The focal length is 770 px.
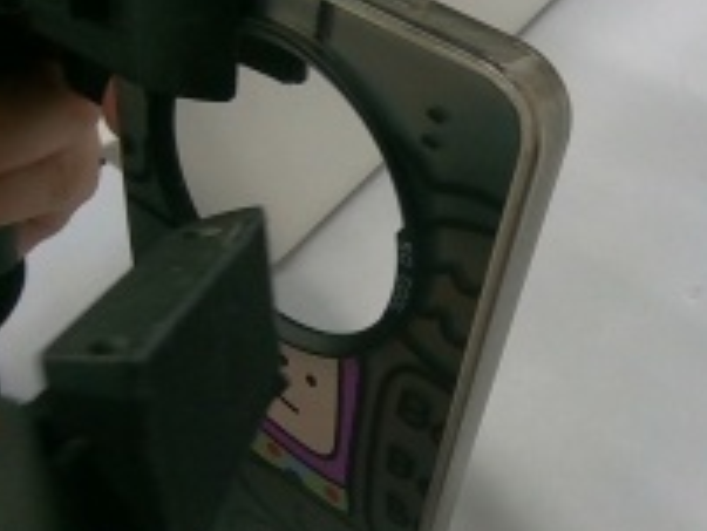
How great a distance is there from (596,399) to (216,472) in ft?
0.55

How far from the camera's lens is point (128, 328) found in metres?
0.08

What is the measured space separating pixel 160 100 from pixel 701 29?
0.25m

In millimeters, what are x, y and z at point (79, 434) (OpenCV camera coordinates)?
(-24, 15, 75)

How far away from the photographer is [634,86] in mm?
301

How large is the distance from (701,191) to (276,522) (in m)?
0.18

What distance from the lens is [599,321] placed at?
0.796 feet

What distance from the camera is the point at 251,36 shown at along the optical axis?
0.12m

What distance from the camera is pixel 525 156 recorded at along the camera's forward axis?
0.10 meters

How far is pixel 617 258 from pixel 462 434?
0.491ft

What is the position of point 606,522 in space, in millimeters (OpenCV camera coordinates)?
(70, 71, 202)

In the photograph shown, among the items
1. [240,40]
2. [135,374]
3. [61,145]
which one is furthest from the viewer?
[61,145]

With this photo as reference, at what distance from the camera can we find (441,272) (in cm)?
11.3

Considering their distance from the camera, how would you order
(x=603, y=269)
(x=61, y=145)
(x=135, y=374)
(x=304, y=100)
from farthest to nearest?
1. (x=304, y=100)
2. (x=603, y=269)
3. (x=61, y=145)
4. (x=135, y=374)

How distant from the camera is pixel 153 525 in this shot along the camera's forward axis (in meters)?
0.08

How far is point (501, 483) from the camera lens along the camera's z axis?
229 mm

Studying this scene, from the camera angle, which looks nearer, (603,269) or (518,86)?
(518,86)

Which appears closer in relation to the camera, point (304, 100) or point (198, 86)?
point (198, 86)

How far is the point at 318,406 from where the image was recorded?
0.471 ft

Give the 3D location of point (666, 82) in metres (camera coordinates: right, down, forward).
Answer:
(0.126, -0.074, 0.293)

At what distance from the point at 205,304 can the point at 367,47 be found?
0.145ft

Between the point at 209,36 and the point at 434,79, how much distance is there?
0.03 meters
